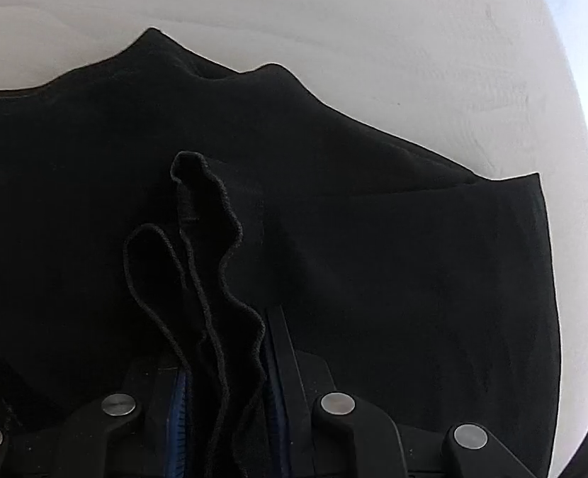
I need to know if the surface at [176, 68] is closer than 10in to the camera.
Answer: Yes.
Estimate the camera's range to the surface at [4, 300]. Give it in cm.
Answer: 11.8cm.
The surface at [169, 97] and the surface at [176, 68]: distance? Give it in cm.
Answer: 1.6cm.
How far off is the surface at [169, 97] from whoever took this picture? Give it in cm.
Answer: 16.1cm.
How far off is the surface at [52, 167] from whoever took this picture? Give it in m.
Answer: 0.133m.
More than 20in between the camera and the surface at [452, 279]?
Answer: No.
